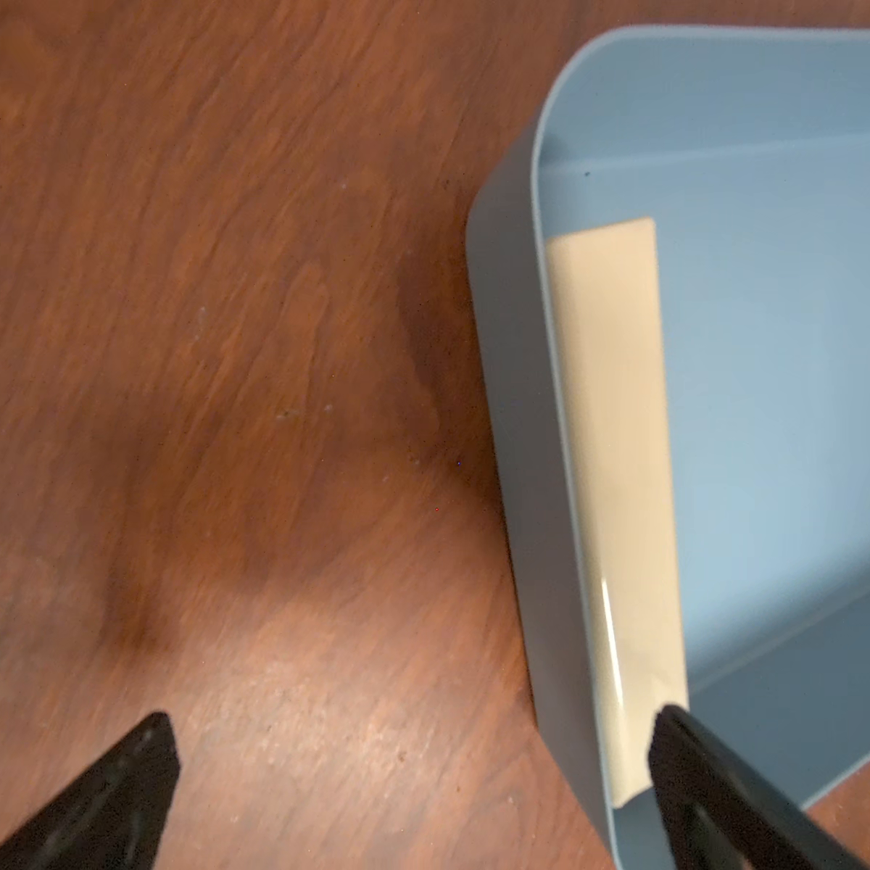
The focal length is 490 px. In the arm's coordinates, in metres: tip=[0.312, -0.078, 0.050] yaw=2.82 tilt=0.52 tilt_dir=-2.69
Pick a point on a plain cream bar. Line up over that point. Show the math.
Plain cream bar: at (601, 264)
Spot straight below the gripper: (369, 627)
Offset right in the picture ≈ 0.037 m
Offset up in the picture ≈ 0.082 m
Picture right, in the arm's axes = (cos(yaw), sin(yaw)) = (cos(2.82), sin(2.82)) = (-0.949, 0.316)
Picture up, in the arm's axes = (-sin(yaw), cos(yaw)) = (-0.316, -0.949)
Move = offset right × picture right + offset up × picture up = 0.037 × (-0.949, 0.316) + 0.082 × (-0.316, -0.949) = (-0.061, -0.066) m
New position = tip + move = (0.312, -0.078) + (-0.061, -0.066) = (0.251, -0.144) m
Length of the move = √((-0.061)² + (-0.066)²) = 0.090 m
Lined up before moving (within 0.02 m)? 0.090 ≥ 0.02, so no
